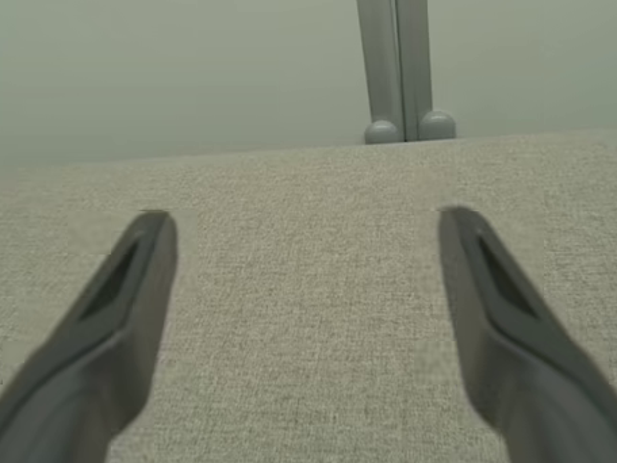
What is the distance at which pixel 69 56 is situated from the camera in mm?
680

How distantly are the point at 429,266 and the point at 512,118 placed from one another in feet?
1.428

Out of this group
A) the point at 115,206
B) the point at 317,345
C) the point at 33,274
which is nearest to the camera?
the point at 317,345

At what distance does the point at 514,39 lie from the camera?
2.102 feet

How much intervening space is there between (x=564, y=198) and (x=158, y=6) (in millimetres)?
464

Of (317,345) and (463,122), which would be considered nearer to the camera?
(317,345)

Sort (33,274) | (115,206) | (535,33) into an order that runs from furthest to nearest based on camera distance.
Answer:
(535,33) → (115,206) → (33,274)

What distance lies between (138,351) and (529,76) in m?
0.646

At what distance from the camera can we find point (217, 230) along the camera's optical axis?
0.353 m

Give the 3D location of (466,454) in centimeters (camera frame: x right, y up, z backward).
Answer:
(5.2, -7.3, -22.6)

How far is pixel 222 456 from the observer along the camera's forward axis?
0.777ft

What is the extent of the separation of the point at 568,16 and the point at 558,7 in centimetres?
1.4

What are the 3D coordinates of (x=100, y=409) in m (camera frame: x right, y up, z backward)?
(-0.024, -0.021, -0.079)

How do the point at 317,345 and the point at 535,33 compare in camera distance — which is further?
the point at 535,33

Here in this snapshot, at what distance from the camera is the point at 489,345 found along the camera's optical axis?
86 millimetres

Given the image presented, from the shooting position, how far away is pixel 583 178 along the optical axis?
0.357m

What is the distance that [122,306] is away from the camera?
86 millimetres

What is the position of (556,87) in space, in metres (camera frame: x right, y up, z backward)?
(0.249, 0.145, -0.665)

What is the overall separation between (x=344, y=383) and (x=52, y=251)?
0.189m

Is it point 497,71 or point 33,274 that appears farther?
point 497,71

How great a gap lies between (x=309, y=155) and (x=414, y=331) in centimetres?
18.6

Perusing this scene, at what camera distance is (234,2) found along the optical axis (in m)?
0.637

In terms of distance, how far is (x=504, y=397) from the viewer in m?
0.085
